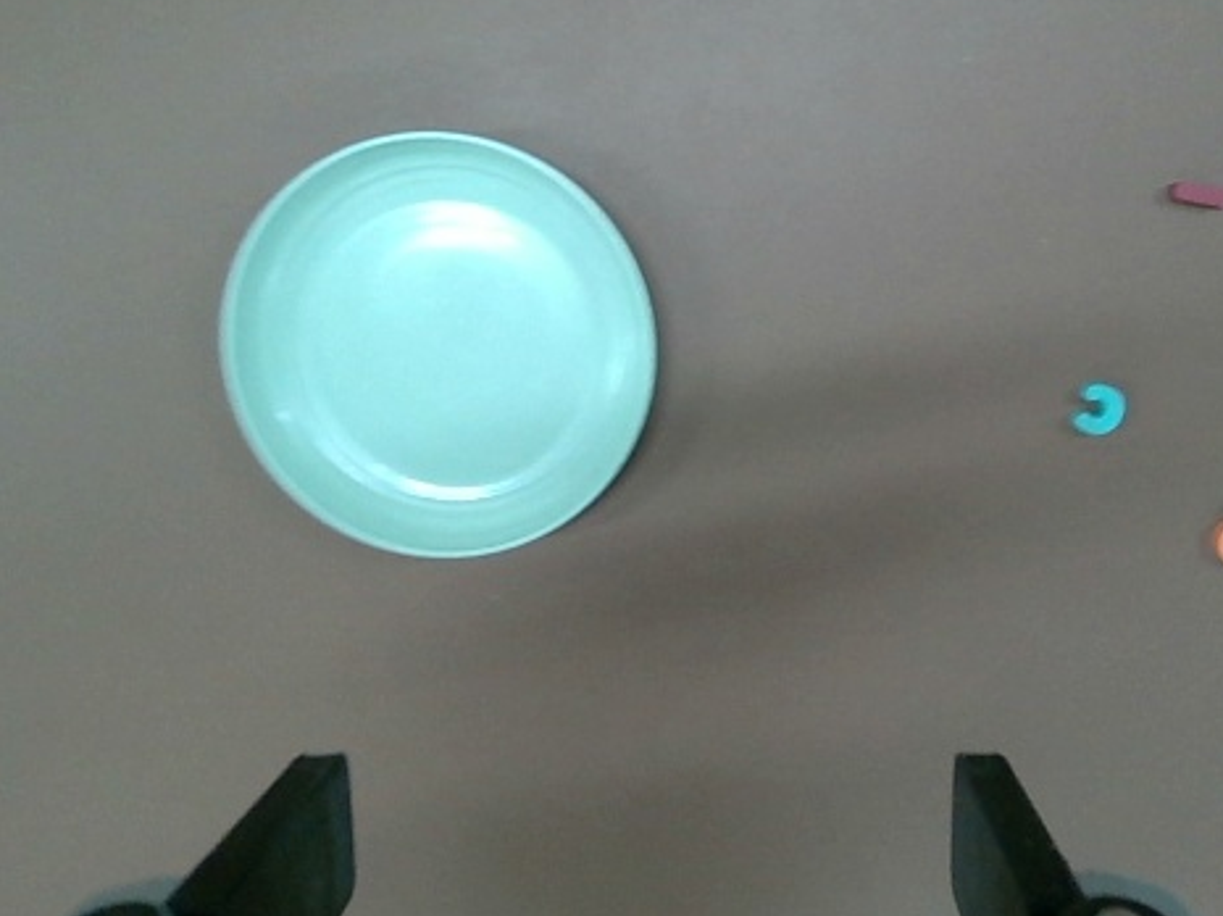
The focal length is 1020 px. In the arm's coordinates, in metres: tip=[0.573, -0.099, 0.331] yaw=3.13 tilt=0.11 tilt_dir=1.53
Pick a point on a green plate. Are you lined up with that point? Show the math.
Green plate: pixel (440, 346)
Going straight down, the gripper lands at: (699, 381)
Gap right in the image ≈ -0.122 m
Gap up in the image ≈ 0.021 m
Image right, in the arm's axes = (cos(yaw), sin(yaw)) = (cos(3.13), sin(3.13)) = (-1.000, 0.012)
Image up, in the arm's axes = (-sin(yaw), cos(yaw)) = (-0.012, -1.000)
Move = gap right * image right + gap up * image up = -0.122 * (-1.000, 0.012) + 0.021 * (-0.012, -1.000) = (0.122, -0.022) m
New position = tip + move = (0.573, -0.099) + (0.122, -0.022) = (0.695, -0.121) m
Length of the move = sqrt(0.122^2 + (-0.022)^2) = 0.124 m
Lined up (within 0.02 m)? 0.124 >= 0.02, so no
